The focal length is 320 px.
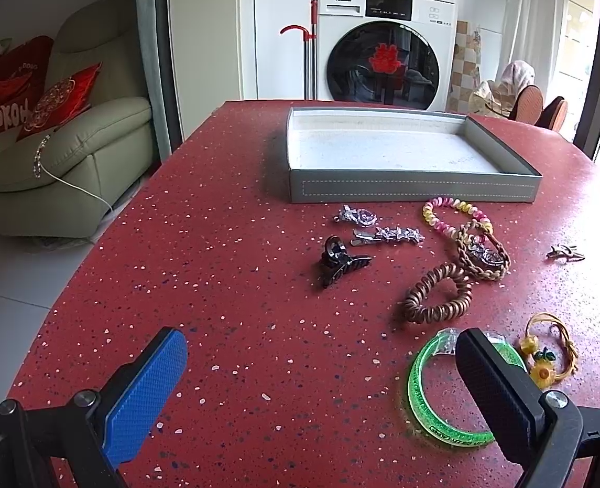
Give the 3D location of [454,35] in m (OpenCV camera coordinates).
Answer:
(0.648, -0.893, 1.058)

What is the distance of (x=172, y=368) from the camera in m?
0.10

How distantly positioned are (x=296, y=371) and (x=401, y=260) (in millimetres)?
123

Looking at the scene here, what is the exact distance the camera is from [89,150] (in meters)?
0.81

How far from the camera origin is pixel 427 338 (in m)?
0.19

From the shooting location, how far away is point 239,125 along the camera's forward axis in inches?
19.71

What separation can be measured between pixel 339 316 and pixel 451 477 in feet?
0.41

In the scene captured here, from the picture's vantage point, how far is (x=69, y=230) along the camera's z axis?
37.53 inches

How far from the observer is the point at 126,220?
0.30 meters

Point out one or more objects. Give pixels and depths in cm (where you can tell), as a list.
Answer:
- pale green sofa [54, 151]: 75.8 cm
- green bangle [422, 405]
- brown coil hair tie [437, 294]

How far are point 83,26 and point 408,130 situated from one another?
1684mm

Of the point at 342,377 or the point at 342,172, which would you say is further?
the point at 342,172

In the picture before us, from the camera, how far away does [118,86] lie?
1125 mm

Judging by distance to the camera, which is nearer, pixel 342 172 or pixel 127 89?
pixel 342 172

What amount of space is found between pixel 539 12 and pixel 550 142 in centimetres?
87.0

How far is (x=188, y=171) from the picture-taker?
14.98 inches

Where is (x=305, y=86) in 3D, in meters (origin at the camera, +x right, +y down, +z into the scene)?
(0.013, -0.588, 1.111)

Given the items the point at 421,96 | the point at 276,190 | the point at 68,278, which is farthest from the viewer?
the point at 421,96
